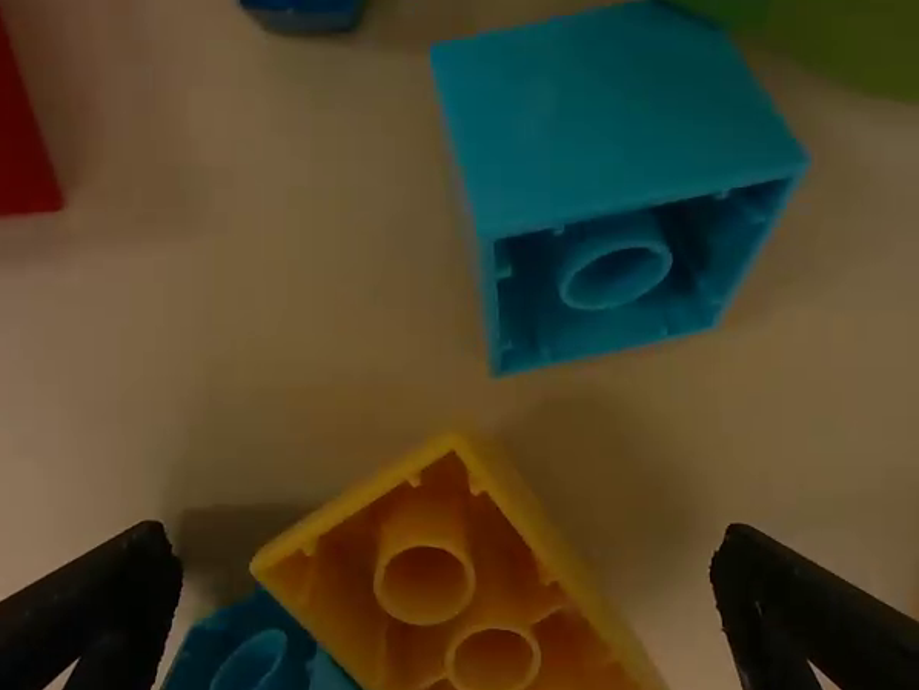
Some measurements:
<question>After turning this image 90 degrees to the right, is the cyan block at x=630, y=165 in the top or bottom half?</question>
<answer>bottom</answer>
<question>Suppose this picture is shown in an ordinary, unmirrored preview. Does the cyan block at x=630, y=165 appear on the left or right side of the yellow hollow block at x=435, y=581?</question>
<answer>right</answer>
